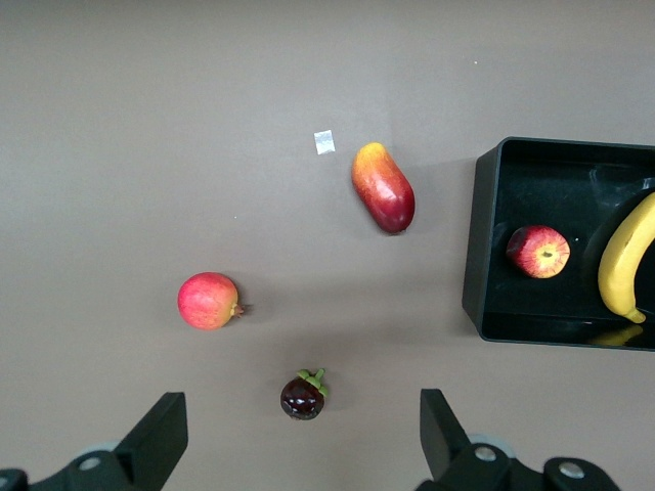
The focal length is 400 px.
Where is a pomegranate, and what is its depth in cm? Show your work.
Pixel: (208, 301)
Opposite edges: (179, 311), (238, 290)
Size in pixels = √((238 − 179)² + (311 − 290)²) = 63 px
True size ≈ 7.9 cm
Depth = focal length × true size / size in pixels = 400 × 7.9 / 63 = 50.2 cm
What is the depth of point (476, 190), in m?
0.535
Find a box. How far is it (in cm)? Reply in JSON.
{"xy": [480, 257], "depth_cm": 48.7}
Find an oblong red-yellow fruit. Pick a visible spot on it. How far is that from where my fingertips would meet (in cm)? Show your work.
Where the fingertips would meet: pixel (305, 399), depth ≈ 16.4 cm
Oblong red-yellow fruit: pixel (384, 189), depth ≈ 49.5 cm
Forward = object depth − fingertip depth = 49.5 − 16.4 = 33.1 cm
Right of the fingertips ≈ 7.7 cm
Down from the fingertips ≈ -13.7 cm
Distance = √(forward² + right² + down²) = √(33.1² + 7.7² + (-13.7)²) = 36.6 cm
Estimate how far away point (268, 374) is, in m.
0.590
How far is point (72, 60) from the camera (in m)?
0.535
